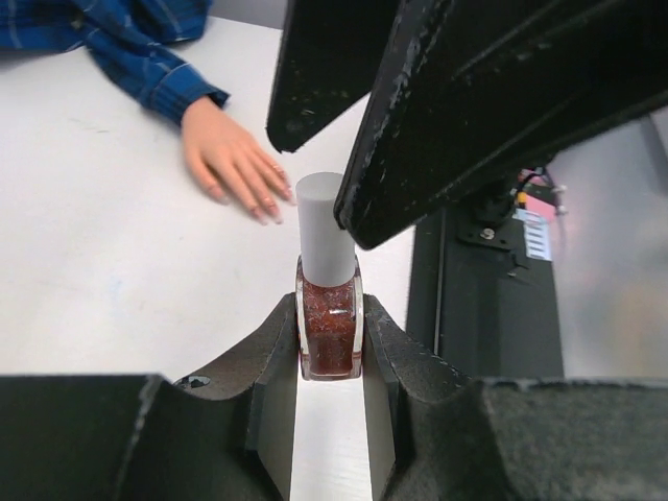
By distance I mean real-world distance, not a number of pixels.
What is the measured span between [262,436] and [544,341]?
0.43 meters

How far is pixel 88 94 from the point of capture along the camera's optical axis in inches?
21.62

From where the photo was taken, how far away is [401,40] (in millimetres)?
73

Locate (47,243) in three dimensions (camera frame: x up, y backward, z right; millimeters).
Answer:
(14, -432, -308)

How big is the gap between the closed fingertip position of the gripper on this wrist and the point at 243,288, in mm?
297

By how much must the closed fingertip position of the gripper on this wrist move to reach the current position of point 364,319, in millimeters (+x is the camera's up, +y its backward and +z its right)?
(-2, 25, 10)

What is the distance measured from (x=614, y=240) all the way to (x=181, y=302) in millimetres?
521

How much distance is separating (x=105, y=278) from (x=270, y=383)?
1.356 ft

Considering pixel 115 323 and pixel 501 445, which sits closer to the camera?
pixel 501 445

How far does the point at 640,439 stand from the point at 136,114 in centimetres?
61.9

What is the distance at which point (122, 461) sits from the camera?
0.03 metres

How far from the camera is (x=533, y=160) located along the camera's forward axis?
8.6 centimetres

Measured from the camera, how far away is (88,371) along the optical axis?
374mm

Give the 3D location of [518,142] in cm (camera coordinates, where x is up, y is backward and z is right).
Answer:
(2.4, -8.6, 3.9)

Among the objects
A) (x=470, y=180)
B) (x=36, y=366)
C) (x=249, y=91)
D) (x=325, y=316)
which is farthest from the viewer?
(x=249, y=91)

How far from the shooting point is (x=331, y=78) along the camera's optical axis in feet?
0.43

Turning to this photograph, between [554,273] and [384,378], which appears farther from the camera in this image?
[554,273]

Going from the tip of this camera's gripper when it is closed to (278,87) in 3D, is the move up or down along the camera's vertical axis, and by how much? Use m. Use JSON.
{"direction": "up", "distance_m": 0.071}

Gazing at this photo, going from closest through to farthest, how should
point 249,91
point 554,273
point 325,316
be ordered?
1. point 325,316
2. point 554,273
3. point 249,91

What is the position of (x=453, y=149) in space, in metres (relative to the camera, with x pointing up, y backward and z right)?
(0.022, -0.082, 0.024)

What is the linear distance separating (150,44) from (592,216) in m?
0.62

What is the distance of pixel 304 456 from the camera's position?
35.6 cm

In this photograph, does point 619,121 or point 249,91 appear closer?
point 619,121

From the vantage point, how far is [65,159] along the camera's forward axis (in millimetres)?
491

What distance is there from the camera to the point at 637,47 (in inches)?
2.94

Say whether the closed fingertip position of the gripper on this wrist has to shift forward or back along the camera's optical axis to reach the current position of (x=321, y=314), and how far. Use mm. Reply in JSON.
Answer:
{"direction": "back", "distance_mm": 27}

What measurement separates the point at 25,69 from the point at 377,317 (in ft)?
2.24
